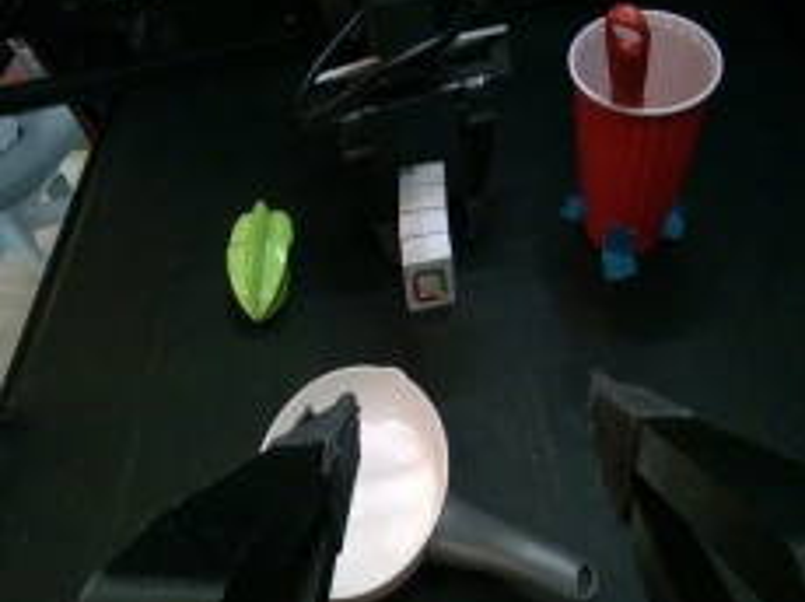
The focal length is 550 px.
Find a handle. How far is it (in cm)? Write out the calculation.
Position in the image: (467, 537)
Opposite edges: (438, 525), (588, 600)
Size in pixels = sqrt((588 - 438)^2 + (600 - 525)^2) = 168 px
Real size: about 7.9 cm
Depth = focal length * real size / size in pixels = 550 * 7.9 / 168 = 25.9 cm
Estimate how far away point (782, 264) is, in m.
0.41
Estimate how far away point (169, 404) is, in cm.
37.6
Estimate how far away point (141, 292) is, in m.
0.44
